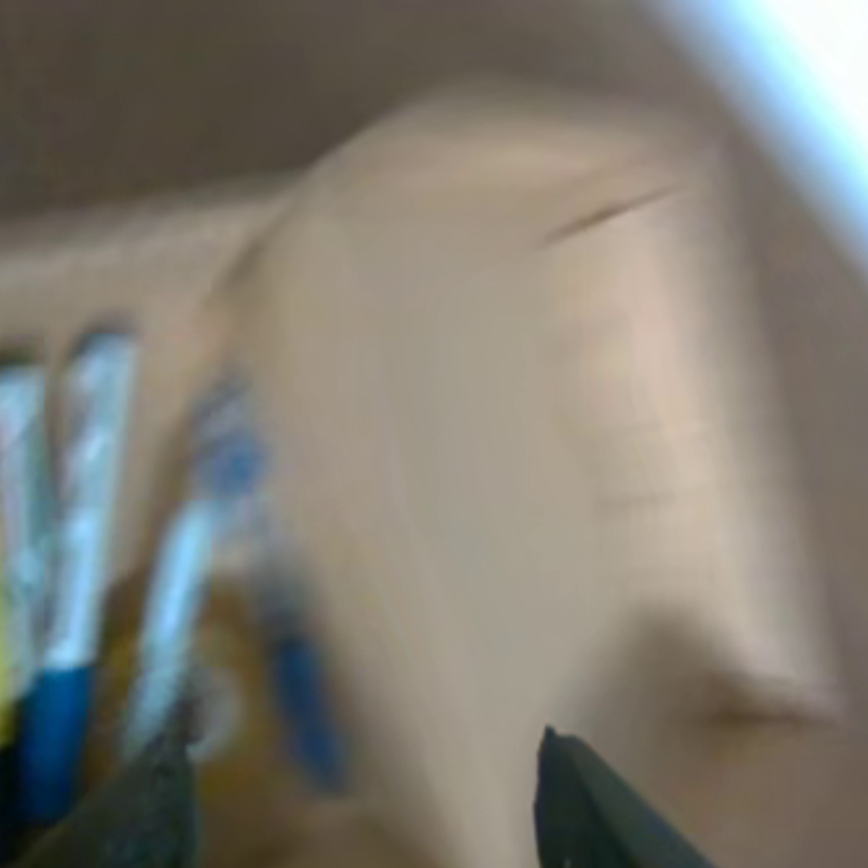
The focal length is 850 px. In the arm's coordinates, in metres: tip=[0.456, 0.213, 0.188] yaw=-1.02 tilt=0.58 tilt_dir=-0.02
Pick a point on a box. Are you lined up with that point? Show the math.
Box: at (467, 295)
Spot straight below the gripper: (174, 602)
Error right in the picture ≈ 0.073 m
Error up in the picture ≈ 0.092 m
Picture right, in the arm's axes = (cos(yaw), sin(yaw)) = (cos(-1.02), sin(-1.02)) = (0.523, -0.852)
Picture up, in the arm's axes = (-sin(yaw), cos(yaw)) = (0.852, 0.523)
Move = error right × picture right + error up × picture up = 0.073 × (0.523, -0.852) + 0.092 × (0.852, 0.523) = (0.117, -0.014) m
New position = tip + move = (0.456, 0.213) + (0.117, -0.014) = (0.573, 0.199) m
Distance to move = √(0.117² + (-0.014)²) = 0.118 m
Lined up (within 0.02 m)? 0.118 ≥ 0.02, so no
